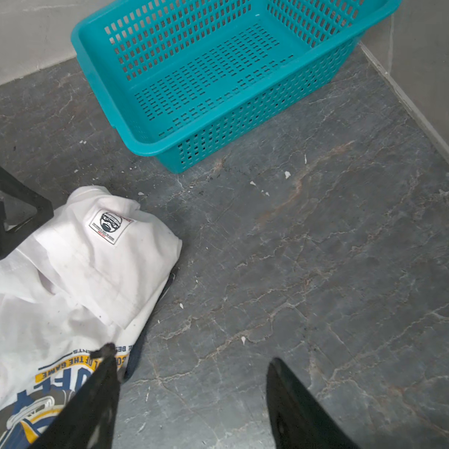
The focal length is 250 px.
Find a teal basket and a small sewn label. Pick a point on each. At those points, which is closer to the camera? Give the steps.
Teal basket: pixel (195, 69), depth ≈ 44.0 cm
Small sewn label: pixel (107, 223), depth ≈ 25.3 cm
Comparison: 25.3 < 44.0
Closer: small sewn label
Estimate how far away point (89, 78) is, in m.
0.313
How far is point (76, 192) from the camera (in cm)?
26.9
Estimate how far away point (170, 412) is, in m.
0.268
